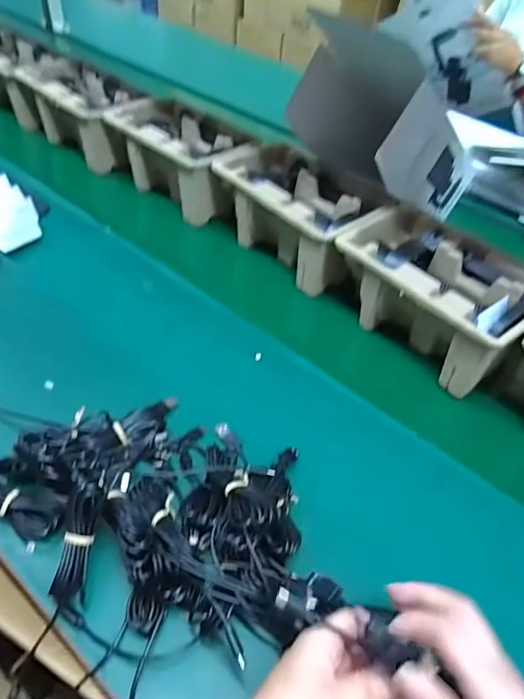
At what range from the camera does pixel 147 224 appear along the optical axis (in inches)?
33.46

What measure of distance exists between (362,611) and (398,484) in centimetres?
25.2

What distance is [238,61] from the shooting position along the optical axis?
215.9cm

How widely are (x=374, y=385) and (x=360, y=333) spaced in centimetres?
7.3

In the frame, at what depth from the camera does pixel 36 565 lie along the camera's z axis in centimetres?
40.5

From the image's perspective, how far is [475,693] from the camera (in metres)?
0.266

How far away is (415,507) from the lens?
1.807 feet

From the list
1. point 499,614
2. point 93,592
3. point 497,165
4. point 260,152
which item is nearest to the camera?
point 93,592

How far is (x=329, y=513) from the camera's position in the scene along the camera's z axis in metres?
0.598

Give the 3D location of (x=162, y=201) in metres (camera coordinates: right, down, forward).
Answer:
(-0.170, -0.251, 0.825)

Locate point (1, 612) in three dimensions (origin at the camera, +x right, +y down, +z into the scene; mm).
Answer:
(-219, 221, 407)

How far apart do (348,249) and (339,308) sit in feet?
0.355

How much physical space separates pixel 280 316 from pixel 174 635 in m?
0.443

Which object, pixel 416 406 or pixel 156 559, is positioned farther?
pixel 416 406

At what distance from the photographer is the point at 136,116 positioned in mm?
759

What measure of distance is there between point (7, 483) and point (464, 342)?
464mm

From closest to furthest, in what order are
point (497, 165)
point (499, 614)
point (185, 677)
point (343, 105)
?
point (185, 677) → point (499, 614) → point (343, 105) → point (497, 165)

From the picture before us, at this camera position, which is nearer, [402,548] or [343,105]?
[402,548]

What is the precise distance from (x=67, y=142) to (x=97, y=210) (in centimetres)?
12.9

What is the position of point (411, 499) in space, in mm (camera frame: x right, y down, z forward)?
(172, 172, 556)

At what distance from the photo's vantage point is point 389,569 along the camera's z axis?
0.552m

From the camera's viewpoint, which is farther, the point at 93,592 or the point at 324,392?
the point at 324,392

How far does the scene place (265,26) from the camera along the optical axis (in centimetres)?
201.0
